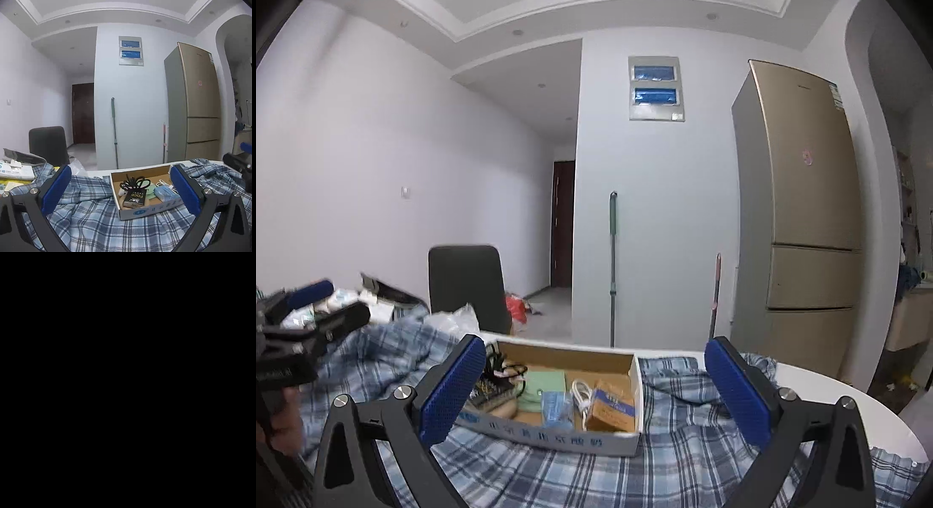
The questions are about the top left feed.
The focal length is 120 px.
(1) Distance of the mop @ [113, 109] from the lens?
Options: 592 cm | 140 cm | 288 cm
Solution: 140 cm
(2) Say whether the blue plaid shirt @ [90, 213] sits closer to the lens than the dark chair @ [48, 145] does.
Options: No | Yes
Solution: Yes
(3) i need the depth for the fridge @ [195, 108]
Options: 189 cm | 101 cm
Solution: 101 cm
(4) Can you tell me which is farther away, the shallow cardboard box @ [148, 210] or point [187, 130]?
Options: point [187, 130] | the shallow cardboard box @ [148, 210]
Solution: point [187, 130]
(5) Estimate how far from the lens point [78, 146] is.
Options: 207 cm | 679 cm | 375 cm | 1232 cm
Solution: 375 cm
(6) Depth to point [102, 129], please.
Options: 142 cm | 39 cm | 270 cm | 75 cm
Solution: 142 cm
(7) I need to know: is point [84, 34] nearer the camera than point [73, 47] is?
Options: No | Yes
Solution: Yes
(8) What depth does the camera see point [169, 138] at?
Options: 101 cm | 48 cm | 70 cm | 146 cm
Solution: 146 cm
